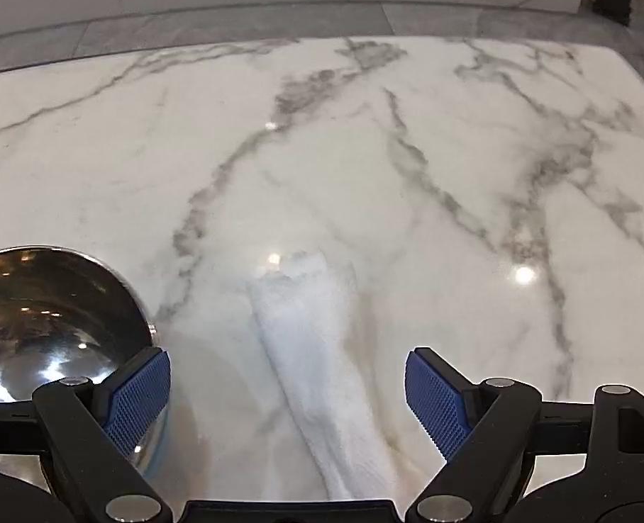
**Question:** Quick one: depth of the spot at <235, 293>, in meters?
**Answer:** I'd estimate 0.274 m.

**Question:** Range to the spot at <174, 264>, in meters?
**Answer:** About 0.284 m.

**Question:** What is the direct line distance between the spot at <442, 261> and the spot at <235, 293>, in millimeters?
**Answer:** Just about 114 mm.

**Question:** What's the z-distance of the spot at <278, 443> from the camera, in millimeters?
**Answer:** Depth: 229 mm.

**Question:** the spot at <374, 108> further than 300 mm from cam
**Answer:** yes

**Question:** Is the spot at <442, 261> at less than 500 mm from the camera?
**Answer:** yes

